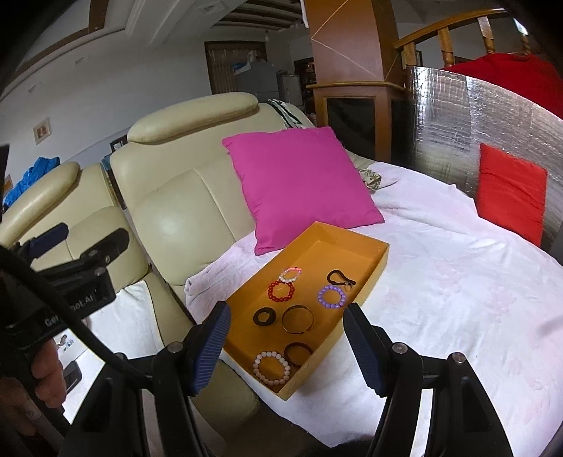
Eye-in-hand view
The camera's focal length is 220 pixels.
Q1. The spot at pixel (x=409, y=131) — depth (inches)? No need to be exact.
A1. about 33 in

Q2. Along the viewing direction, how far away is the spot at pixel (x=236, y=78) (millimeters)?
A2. about 3121 mm

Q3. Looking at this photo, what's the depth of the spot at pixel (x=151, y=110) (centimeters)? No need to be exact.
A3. about 250 cm

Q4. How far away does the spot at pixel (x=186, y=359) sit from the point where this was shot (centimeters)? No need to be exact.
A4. about 8 cm

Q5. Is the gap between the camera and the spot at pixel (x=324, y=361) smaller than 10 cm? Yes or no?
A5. no

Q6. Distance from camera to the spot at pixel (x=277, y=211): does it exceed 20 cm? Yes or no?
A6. yes

